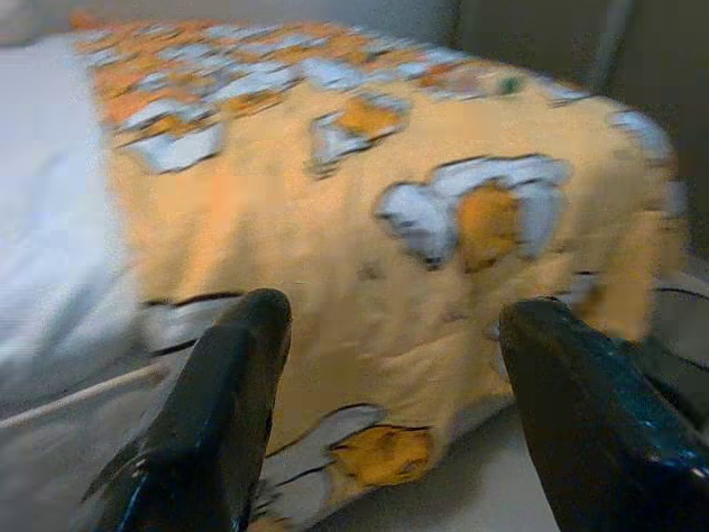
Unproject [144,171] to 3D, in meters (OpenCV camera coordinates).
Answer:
(-0.234, -0.105, 0.513)

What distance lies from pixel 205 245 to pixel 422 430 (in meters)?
0.380

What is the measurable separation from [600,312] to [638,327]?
2.65 inches

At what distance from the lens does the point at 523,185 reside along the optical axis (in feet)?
2.044

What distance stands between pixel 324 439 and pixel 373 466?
0.099m

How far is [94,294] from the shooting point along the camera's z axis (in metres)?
0.416

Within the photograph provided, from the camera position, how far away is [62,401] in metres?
0.408

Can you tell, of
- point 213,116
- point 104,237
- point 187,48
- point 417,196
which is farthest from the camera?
point 187,48

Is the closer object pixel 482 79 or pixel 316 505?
pixel 316 505

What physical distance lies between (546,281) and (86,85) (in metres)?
0.862

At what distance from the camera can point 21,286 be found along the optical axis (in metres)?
0.404

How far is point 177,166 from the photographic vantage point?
521mm

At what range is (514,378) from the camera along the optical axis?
99 mm

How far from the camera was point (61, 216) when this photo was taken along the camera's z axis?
47.5 centimetres

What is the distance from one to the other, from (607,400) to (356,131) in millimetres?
594

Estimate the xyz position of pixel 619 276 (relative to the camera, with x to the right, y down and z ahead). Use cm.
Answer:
(47.8, 2.0, 82.0)

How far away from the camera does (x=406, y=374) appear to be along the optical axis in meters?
0.575

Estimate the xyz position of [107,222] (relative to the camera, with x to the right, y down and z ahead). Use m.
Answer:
(-0.254, -0.044, 0.472)

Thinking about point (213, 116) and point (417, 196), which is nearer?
point (417, 196)

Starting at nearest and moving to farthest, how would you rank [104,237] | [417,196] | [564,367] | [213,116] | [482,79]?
[564,367], [104,237], [417,196], [213,116], [482,79]

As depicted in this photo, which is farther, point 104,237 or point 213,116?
point 213,116

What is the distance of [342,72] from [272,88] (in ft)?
0.525

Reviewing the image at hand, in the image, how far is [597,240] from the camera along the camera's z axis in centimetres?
73.7
